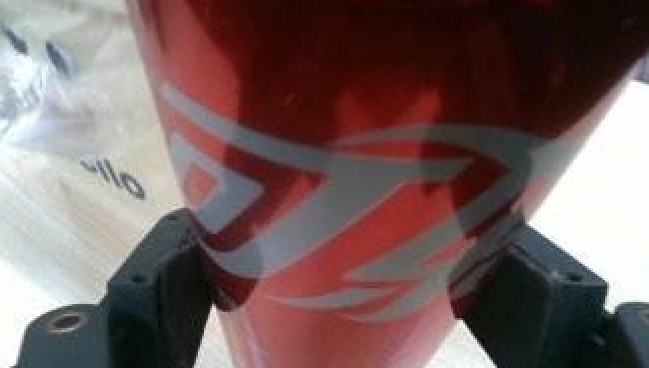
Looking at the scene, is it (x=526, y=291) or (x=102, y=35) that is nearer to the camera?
(x=526, y=291)

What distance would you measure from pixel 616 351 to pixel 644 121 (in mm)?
350

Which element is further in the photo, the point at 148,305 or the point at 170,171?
the point at 170,171

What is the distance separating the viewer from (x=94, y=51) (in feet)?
0.437

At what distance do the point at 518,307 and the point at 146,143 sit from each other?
0.424 ft

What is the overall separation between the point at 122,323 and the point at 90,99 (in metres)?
0.111

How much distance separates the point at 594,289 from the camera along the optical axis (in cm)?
6.8

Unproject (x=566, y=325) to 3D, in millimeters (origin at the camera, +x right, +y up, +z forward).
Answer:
(38, -22, 71)

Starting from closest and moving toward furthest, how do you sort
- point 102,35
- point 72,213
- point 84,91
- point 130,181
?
point 102,35 → point 84,91 → point 130,181 → point 72,213

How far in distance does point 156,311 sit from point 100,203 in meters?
0.185

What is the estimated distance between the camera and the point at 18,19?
0.463 ft

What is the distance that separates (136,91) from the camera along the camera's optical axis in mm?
135

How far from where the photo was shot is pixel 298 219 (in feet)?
0.168

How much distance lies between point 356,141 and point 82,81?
0.139 meters

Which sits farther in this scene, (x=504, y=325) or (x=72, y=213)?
(x=72, y=213)

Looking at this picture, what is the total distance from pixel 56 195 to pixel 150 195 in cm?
9.5

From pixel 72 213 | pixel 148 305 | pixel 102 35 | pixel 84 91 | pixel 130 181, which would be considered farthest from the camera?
pixel 72 213

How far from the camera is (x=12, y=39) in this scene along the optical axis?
15.1cm

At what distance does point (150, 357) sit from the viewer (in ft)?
0.220

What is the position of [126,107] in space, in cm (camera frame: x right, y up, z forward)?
(-6.6, 2.6, 14.2)

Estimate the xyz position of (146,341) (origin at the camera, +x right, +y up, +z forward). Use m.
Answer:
(-0.028, -0.025, 0.066)

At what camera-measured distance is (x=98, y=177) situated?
203mm

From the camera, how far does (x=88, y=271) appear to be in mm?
209
